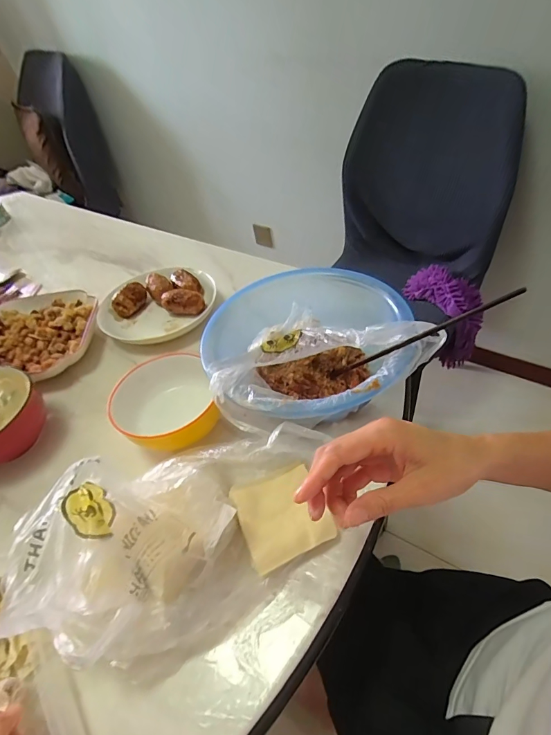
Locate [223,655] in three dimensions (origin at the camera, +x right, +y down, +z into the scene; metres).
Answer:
(-0.043, 0.245, 0.317)

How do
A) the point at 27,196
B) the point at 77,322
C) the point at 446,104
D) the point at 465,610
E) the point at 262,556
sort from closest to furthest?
the point at 262,556 → the point at 465,610 → the point at 77,322 → the point at 446,104 → the point at 27,196

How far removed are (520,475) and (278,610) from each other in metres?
0.246

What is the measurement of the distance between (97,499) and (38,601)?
81 mm

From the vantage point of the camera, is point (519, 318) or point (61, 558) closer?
point (61, 558)

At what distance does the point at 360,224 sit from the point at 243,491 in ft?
3.327

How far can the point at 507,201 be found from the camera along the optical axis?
107.4 cm

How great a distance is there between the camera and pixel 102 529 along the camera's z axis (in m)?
0.313

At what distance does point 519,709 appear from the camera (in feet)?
0.944

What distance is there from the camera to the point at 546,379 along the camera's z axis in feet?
4.214

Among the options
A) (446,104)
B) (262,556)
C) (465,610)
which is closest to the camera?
(262,556)

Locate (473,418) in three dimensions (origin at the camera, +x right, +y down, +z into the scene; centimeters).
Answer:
(71.6, 18.8, 133.1)

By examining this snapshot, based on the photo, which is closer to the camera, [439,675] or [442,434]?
[442,434]

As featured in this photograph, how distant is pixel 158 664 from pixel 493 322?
144.2cm

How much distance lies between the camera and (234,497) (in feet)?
1.280

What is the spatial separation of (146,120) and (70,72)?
261 millimetres

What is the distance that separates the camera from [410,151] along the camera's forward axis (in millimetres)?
976

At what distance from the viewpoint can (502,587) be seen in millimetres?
483

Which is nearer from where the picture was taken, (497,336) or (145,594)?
(145,594)

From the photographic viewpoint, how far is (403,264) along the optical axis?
1285 mm

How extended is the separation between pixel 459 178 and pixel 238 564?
42.31 inches

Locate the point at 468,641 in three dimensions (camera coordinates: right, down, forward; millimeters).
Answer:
(238, 341, 426)

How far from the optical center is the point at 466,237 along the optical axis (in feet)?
3.942
